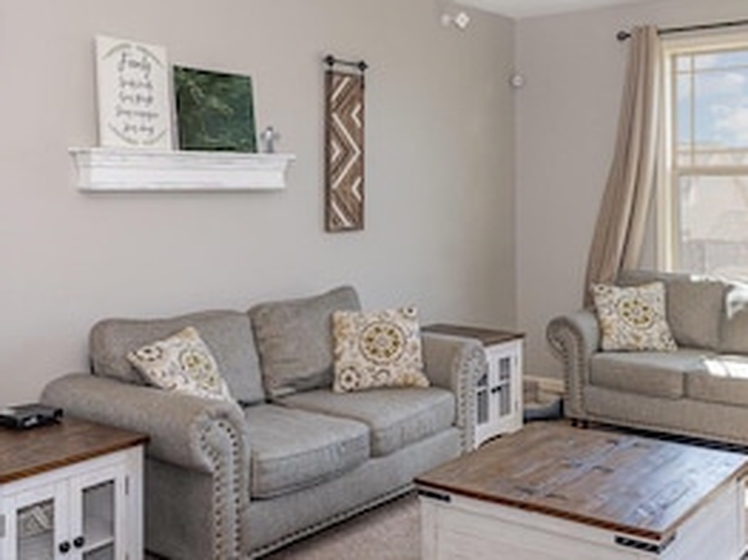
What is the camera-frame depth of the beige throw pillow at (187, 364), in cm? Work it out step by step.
Edge pixels: (186, 326), (221, 402)
True span across the view ≈ 31.2 cm
Span in the image = √((221 − 186)² + (402 − 326)²) = 84 px
Focal length ≈ 900 px
Depth = focal length × true span ÷ span in the image = 900 × 31.2 ÷ 84 = 334.3 cm
